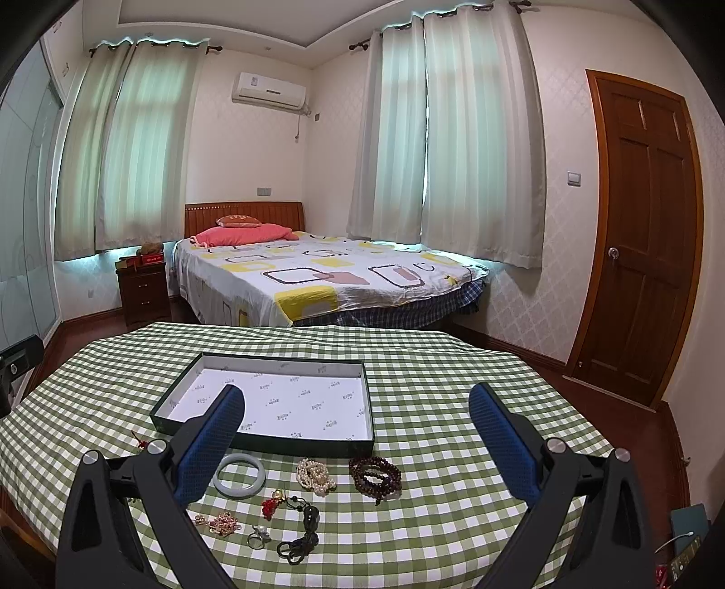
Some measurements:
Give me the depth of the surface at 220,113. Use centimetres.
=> 205.7 centimetres
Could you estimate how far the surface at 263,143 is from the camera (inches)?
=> 99.0 inches
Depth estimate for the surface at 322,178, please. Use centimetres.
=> 272.4 centimetres
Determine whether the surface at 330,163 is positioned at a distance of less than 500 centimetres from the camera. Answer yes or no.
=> yes
